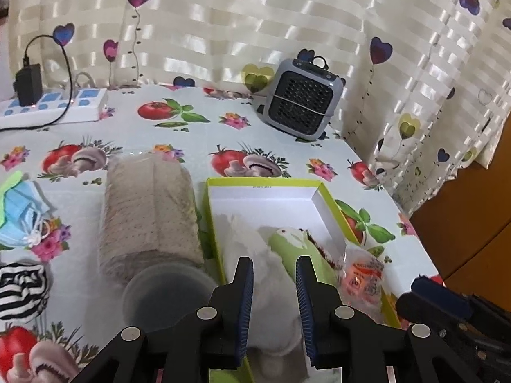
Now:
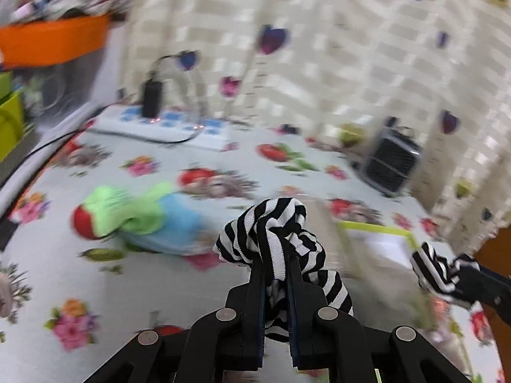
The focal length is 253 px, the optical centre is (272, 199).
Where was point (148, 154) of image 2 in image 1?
[21, 144]
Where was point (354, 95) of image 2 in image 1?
[251, 30]
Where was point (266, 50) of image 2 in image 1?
[139, 1]
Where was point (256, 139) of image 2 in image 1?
[140, 100]
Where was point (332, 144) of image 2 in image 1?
[235, 90]
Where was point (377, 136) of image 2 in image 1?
[279, 70]
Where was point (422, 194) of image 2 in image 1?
[358, 136]
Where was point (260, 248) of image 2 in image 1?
moved
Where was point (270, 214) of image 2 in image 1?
moved
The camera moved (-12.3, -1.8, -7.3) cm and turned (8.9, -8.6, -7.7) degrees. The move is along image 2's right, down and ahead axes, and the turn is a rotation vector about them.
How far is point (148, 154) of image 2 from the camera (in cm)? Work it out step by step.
Match in image 1: (21, 144)
Lens distortion: too large to triangulate
Depth ≈ 37.2 cm
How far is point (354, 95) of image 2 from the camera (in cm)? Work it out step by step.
Match in image 1: (251, 30)
Lens distortion: too large to triangulate
Depth ≈ 52.7 cm
